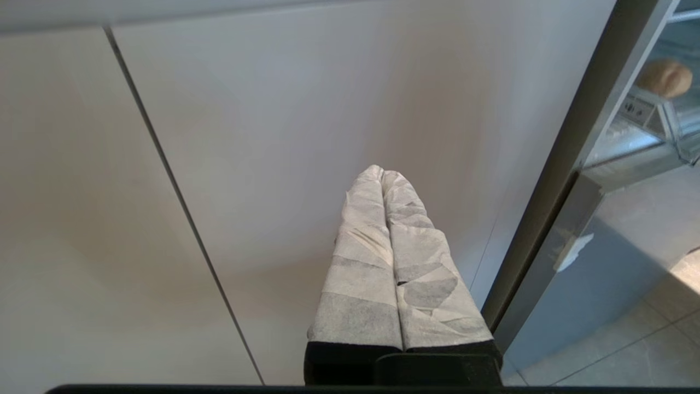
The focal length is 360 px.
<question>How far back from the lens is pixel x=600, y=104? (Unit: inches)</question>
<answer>about 19.5in</answer>
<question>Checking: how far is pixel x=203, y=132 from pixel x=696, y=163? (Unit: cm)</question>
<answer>about 68.3cm</answer>
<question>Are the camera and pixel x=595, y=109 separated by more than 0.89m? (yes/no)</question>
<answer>no</answer>
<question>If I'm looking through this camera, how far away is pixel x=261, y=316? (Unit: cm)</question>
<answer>about 50.5cm</answer>
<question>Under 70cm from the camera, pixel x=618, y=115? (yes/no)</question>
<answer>yes</answer>
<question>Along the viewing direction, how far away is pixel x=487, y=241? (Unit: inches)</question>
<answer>about 25.2in</answer>
